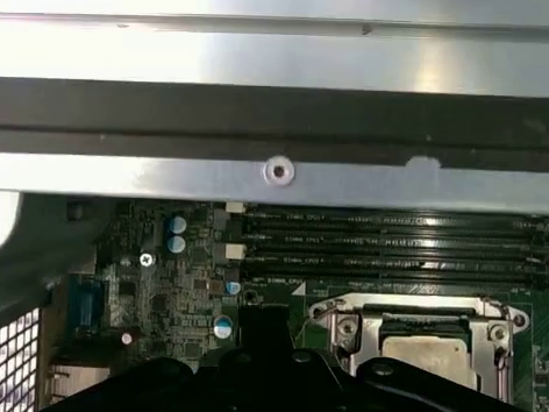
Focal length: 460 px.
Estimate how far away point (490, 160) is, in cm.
7.3
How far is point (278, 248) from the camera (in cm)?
21.6
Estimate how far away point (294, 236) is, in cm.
21.8
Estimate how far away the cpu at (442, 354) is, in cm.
20.9
